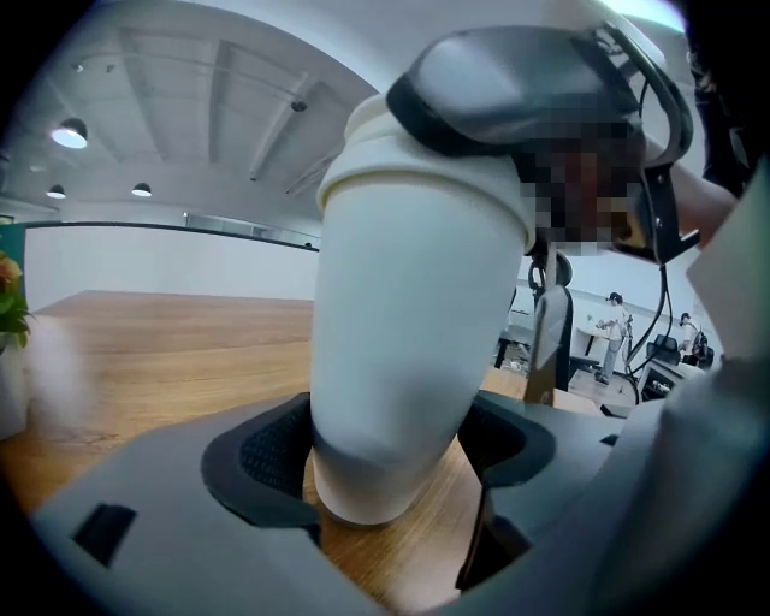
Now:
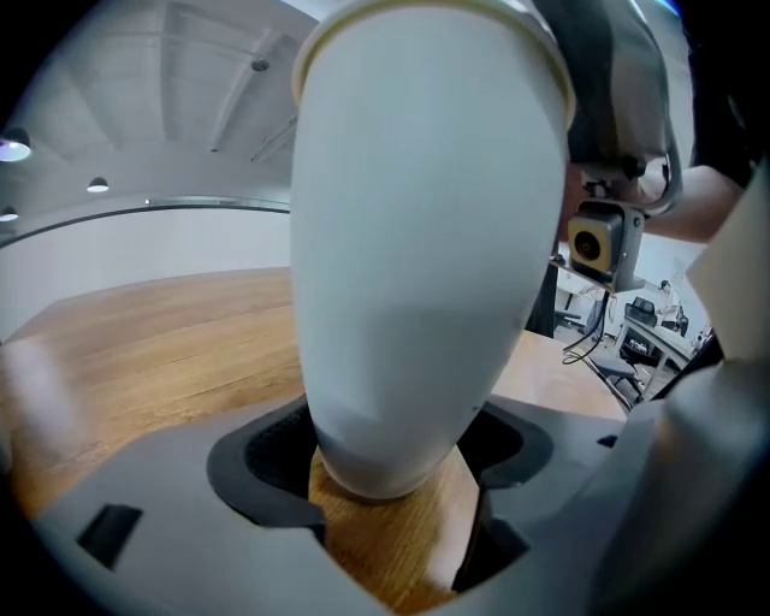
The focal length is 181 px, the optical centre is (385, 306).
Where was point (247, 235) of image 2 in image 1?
[276, 267]
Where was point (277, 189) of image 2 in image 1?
[308, 222]
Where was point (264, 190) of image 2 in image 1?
[296, 222]
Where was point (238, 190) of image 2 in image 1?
[272, 220]
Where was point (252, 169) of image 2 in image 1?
[286, 201]
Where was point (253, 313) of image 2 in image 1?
[272, 345]
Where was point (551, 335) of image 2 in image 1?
[568, 383]
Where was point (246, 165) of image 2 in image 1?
[281, 197]
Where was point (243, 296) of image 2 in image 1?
[266, 326]
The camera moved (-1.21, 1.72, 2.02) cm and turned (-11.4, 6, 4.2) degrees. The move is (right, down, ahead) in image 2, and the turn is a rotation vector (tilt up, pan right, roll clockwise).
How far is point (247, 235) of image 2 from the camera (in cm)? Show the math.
In image 1: (276, 267)
Lens distortion: too large to triangulate
Estimated depth ≈ 57.0 cm
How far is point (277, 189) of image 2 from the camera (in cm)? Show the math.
In image 1: (308, 222)
Lens distortion: too large to triangulate
Estimated depth ≈ 440.1 cm
